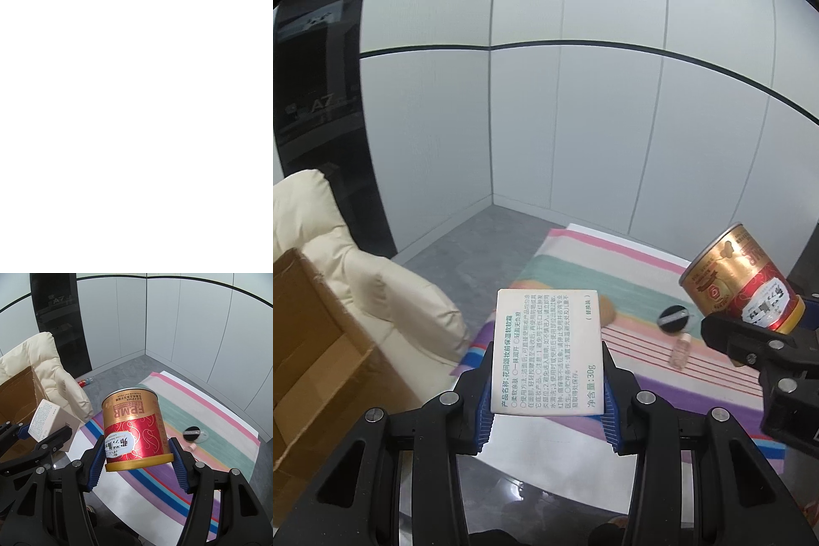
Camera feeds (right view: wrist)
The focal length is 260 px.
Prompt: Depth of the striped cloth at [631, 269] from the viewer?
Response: That's 52.0 centimetres.

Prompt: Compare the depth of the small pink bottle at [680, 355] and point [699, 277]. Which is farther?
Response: The more distant is the small pink bottle at [680, 355].

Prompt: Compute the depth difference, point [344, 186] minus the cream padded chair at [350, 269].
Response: Around 32.7 centimetres deeper.

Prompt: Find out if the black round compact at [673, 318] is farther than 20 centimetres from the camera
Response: yes

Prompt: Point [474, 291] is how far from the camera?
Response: 108.1 centimetres.

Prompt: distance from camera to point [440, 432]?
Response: The depth is 5.8 centimetres.

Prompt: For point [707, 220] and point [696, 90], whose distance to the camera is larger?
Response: Point [707, 220], it's more distant.

